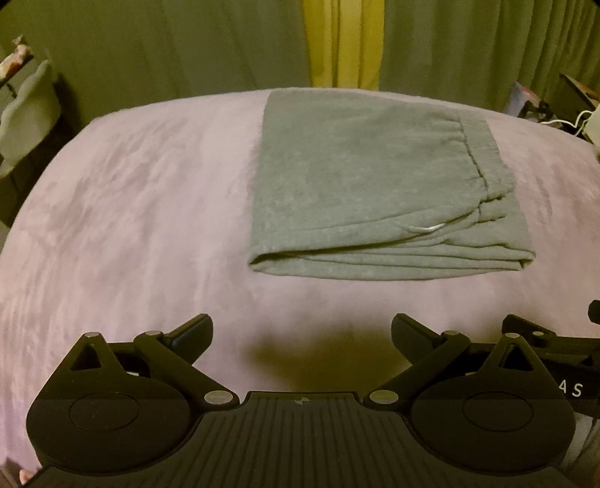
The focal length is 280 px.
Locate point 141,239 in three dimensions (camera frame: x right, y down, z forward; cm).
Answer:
(-21.2, -1.0, 33.1)

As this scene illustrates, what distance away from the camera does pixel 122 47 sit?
0.830 meters

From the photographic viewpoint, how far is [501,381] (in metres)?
0.055

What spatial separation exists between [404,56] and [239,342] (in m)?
1.260

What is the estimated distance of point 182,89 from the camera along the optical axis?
1.094 metres

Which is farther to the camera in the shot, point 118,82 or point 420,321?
point 118,82

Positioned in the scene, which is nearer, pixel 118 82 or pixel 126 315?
pixel 126 315

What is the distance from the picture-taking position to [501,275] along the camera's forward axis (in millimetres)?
290

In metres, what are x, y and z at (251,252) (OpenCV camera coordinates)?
(-0.049, 0.006, 0.274)

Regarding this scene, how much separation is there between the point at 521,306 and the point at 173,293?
425 mm

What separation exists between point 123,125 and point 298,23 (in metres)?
0.796

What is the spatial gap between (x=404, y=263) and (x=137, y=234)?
13.37 inches

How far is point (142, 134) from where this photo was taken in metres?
0.447

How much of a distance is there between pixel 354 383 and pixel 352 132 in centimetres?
28.9

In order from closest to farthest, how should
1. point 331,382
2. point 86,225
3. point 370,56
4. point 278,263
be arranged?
point 331,382 < point 278,263 < point 86,225 < point 370,56

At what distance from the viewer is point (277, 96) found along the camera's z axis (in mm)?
387

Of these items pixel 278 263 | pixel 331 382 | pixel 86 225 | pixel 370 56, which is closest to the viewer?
pixel 331 382

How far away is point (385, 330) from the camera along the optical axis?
0.270 meters

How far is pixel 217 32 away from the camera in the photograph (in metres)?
0.854

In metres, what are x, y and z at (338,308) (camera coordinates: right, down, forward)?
(0.038, 0.063, 0.283)

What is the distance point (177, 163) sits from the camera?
1.295ft

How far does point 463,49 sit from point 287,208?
1.237m

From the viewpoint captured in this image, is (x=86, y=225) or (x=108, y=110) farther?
(x=108, y=110)
